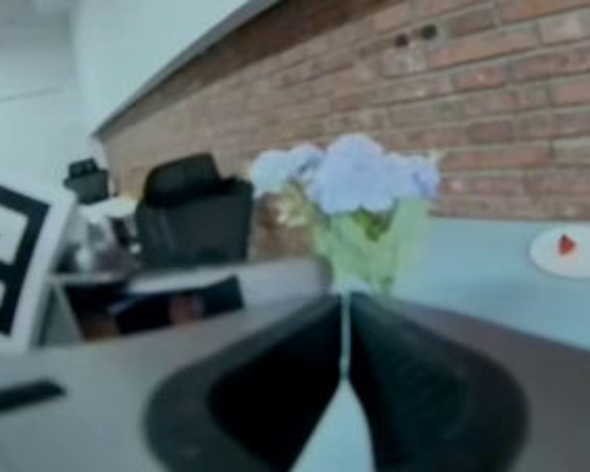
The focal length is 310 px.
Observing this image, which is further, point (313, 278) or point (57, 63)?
point (57, 63)

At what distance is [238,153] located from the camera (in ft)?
4.195

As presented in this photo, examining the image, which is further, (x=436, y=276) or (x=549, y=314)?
(x=436, y=276)

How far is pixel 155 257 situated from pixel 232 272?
47.28 inches

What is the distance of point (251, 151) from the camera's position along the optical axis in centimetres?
119.9

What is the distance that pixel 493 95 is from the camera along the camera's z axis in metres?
0.498

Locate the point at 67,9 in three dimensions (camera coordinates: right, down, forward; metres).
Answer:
(-3.280, -2.752, 3.118)

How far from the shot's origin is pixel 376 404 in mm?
105

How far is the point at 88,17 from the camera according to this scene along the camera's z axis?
2.241 metres

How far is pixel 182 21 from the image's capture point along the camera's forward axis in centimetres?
98.7

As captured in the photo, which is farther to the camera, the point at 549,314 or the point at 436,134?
the point at 436,134

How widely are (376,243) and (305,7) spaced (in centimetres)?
78.6

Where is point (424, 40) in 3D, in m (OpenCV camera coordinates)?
(0.277, -0.411, 0.542)

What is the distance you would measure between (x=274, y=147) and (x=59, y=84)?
408.3 centimetres

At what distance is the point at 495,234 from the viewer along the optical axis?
56.9cm

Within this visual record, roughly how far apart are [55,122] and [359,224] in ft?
15.180

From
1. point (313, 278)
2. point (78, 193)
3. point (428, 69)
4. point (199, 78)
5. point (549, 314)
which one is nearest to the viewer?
point (313, 278)

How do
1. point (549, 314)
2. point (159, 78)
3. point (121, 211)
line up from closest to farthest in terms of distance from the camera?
point (549, 314), point (159, 78), point (121, 211)

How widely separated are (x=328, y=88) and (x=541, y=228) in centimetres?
64.0

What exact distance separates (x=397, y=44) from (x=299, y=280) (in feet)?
2.184

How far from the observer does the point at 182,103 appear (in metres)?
1.518

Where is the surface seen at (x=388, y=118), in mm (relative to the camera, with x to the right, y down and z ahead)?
(229, -283, 701)

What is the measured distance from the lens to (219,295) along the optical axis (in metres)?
0.140
